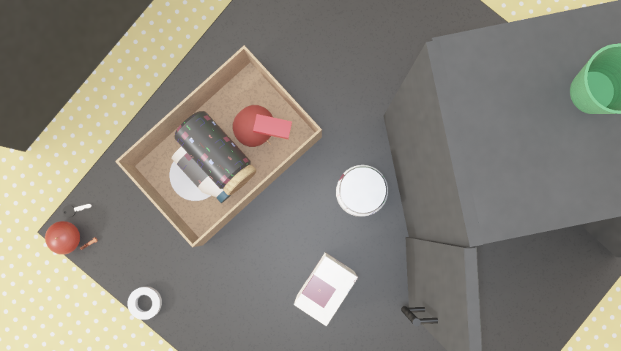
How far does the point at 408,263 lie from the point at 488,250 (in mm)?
156

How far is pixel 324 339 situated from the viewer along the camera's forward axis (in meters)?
1.439

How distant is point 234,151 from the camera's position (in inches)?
53.24

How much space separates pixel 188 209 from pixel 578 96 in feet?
2.716

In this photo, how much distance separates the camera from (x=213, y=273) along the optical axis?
144.9 centimetres

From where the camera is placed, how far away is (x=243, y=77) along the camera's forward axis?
1467mm

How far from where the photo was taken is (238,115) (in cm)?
139.9

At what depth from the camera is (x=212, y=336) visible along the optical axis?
1.442 meters

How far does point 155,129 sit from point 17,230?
3.072 ft

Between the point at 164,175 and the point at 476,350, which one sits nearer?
the point at 476,350

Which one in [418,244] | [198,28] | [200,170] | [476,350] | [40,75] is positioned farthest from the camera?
[198,28]

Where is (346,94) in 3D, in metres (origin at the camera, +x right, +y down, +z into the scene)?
(0.068, -0.152, 1.465)

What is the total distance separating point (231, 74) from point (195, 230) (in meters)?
0.297

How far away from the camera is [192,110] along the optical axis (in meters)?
1.436

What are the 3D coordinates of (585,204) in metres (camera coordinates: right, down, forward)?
(0.300, 0.032, 0.850)

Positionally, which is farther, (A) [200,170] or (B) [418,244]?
(A) [200,170]

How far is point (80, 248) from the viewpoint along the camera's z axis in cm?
144.9
